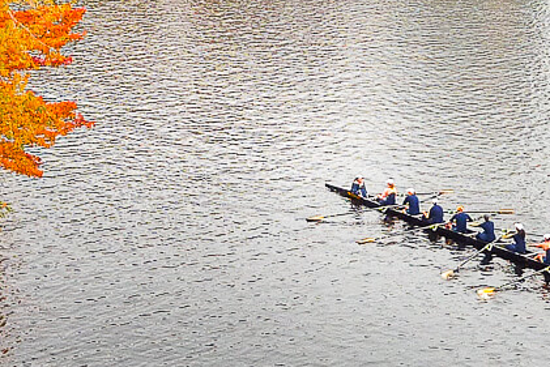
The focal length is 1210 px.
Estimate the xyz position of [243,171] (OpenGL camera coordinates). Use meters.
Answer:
(-1.47, 0.55, -56.35)

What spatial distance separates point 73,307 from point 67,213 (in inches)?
364

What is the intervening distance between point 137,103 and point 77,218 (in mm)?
16341

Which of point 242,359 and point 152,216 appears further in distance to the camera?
point 152,216

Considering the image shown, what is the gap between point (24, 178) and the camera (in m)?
55.4

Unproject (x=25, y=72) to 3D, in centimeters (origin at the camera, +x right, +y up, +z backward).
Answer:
(-1463, 651, -7030)

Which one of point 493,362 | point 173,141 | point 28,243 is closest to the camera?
point 493,362

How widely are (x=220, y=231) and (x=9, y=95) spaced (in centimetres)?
1892

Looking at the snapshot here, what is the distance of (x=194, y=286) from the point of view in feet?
147

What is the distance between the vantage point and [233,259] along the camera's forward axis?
47187 millimetres

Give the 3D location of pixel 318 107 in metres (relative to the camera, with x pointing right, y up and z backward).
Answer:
(2.35, 4.14, -65.88)

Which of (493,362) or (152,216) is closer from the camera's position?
(493,362)

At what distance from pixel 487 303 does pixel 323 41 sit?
38.2 meters

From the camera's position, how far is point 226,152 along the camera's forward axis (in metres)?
58.9

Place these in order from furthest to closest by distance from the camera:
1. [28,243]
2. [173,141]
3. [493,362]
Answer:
[173,141] → [28,243] → [493,362]

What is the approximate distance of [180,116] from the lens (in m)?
63.9

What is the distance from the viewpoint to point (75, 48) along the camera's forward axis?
76650 mm

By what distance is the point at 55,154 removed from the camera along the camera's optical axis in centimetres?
5851

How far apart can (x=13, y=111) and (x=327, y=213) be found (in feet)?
73.7

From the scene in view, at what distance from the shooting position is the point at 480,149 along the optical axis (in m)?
59.0

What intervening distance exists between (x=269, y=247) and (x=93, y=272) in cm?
724

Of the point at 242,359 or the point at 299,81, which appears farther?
the point at 299,81

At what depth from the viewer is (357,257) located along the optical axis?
4789cm
